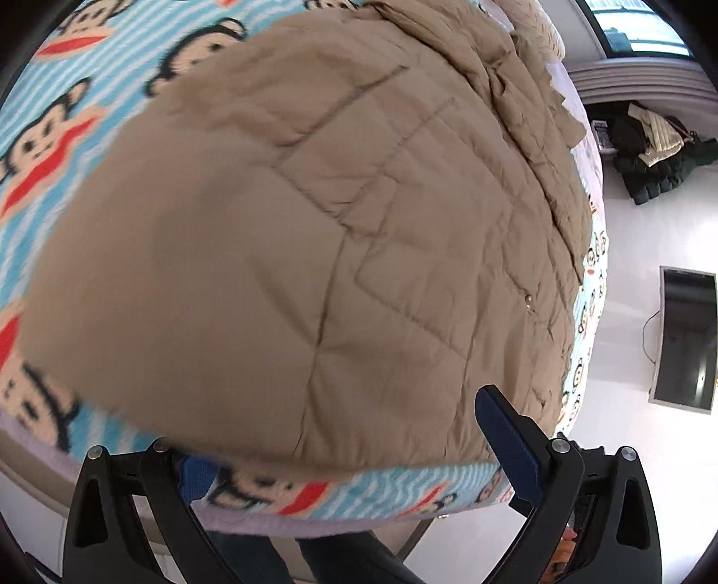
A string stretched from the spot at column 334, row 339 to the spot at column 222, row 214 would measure 7.0 cm.
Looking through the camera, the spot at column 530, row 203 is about 23.2 cm away.
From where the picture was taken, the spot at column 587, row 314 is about 48.7 cm away.
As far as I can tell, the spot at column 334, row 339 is 12.1 cm from the camera.
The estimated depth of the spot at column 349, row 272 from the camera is 12.2 cm.
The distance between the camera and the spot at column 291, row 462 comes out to 10.8 cm.
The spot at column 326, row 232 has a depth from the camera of 11.4 cm.
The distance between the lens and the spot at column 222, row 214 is 8.9 cm.
